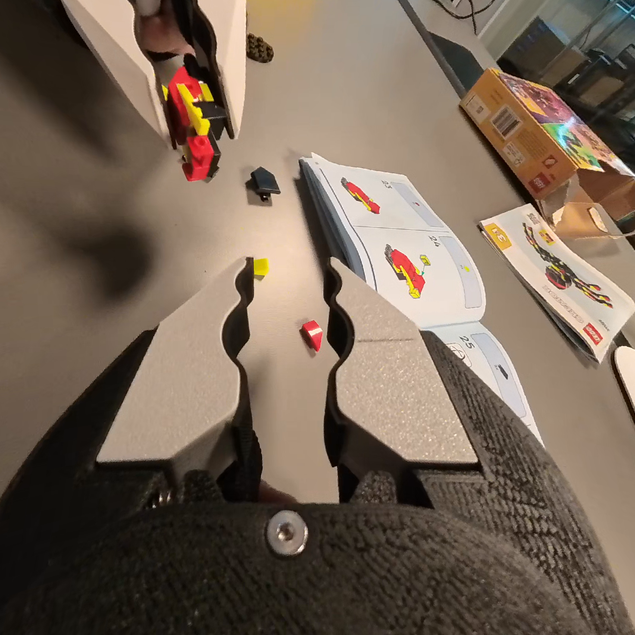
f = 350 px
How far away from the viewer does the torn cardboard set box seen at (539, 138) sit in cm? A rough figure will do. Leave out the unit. 36
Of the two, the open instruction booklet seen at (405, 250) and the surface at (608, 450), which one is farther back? surface at (608, 450)
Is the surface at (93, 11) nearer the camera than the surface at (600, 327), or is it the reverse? surface at (93, 11)
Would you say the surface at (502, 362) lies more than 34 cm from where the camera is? no
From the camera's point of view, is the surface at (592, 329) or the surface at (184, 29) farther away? surface at (592, 329)
